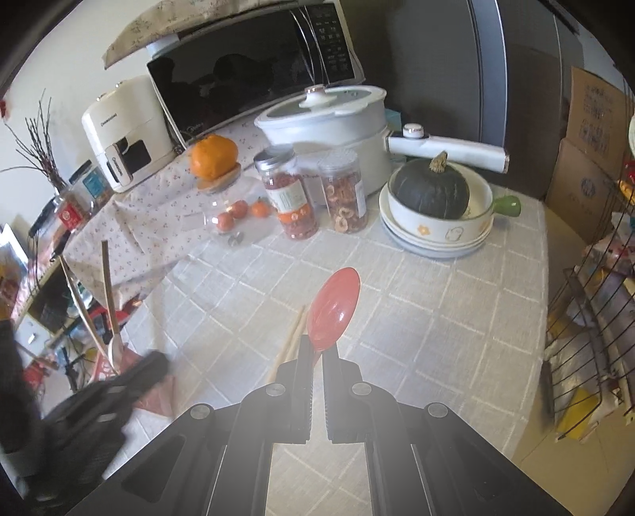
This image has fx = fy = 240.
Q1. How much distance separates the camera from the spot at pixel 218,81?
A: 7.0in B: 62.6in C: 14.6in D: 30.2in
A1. C

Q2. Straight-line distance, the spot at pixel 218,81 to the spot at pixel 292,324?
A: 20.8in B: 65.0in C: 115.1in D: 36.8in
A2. A

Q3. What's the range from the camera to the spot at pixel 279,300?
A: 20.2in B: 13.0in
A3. B

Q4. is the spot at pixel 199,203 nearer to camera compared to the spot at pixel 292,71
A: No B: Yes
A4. A

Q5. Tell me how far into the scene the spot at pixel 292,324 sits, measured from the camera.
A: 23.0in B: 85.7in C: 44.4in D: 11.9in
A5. D

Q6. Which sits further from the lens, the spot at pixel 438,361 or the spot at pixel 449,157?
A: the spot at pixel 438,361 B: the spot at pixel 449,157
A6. B

